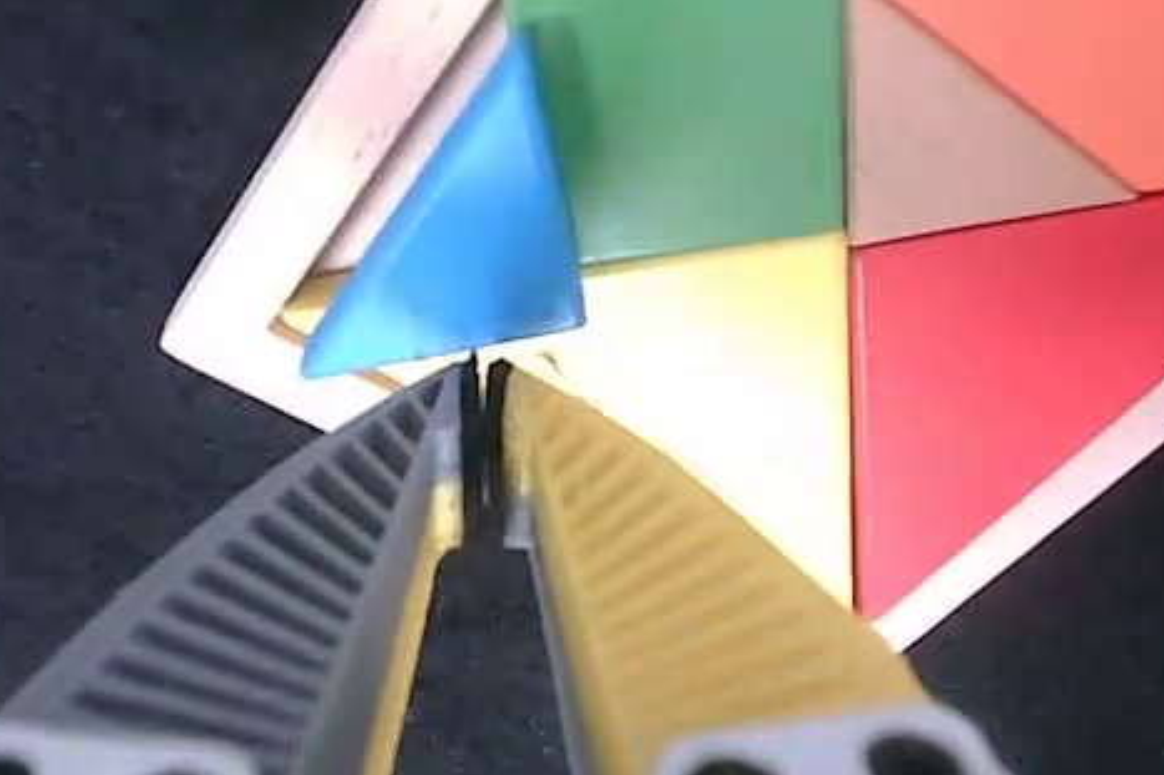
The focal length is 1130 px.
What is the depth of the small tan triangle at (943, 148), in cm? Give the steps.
True size ≈ 2.3 cm
Edges: (870, 243), (993, 86)
Size in pixels = sqrt((993 - 870)^2 + (243 - 86)^2) = 199 px
Depth = focal length * true size / size in pixels = 1130 * 2.3 / 199 = 13.1 cm
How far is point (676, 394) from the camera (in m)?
0.151
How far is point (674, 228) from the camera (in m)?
0.137
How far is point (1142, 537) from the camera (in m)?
0.176
